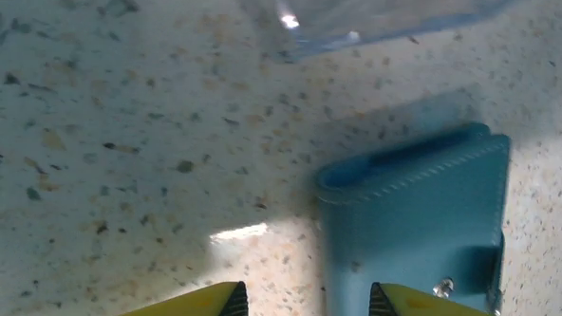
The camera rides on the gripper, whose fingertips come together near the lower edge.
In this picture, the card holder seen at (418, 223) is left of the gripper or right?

right

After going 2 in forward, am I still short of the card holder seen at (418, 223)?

No

